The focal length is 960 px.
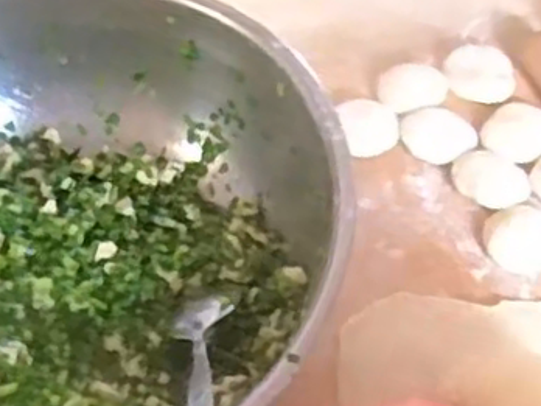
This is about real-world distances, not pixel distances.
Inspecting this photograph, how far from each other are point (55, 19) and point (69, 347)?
188mm

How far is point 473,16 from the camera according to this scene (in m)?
0.571

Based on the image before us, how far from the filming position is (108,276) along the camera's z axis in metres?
0.433

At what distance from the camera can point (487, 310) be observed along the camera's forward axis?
0.459m

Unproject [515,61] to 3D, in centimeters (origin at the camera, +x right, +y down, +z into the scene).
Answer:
(14.0, -8.1, 54.9)

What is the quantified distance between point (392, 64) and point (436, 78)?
2.6 centimetres

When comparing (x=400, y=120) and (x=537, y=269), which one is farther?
(x=400, y=120)

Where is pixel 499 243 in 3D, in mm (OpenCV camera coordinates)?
(115, 20, 483)

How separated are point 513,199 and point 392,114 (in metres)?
0.081

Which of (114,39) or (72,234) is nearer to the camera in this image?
(72,234)

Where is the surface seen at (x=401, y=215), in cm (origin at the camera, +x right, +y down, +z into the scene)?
(6.8, 0.6, 49.4)

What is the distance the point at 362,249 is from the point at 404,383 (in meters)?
0.089

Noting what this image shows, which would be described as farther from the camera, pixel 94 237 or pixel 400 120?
pixel 400 120

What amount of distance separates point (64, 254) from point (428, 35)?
257 millimetres

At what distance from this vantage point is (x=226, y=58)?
1.583 ft

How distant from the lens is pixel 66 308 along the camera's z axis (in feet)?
1.375

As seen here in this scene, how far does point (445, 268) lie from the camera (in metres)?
0.478

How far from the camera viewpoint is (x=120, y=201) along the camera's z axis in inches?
18.83

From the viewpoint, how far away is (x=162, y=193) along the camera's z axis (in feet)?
1.656

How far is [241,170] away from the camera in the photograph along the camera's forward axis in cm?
49.6

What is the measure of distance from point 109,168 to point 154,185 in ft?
0.090
